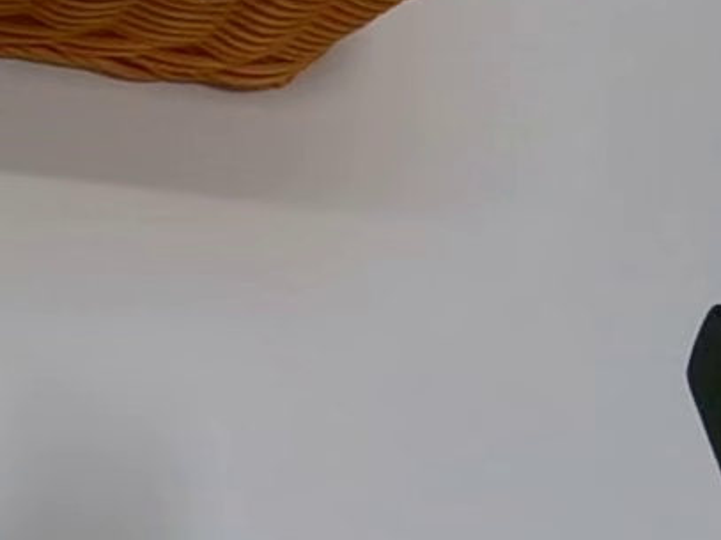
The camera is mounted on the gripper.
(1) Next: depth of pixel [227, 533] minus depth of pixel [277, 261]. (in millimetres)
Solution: -55
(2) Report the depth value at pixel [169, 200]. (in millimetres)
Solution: 329
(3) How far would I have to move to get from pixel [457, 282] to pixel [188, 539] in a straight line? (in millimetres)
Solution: 119
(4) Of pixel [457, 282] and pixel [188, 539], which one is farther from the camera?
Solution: pixel [457, 282]
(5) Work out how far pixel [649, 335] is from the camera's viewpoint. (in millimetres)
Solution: 364
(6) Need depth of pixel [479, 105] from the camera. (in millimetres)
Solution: 395
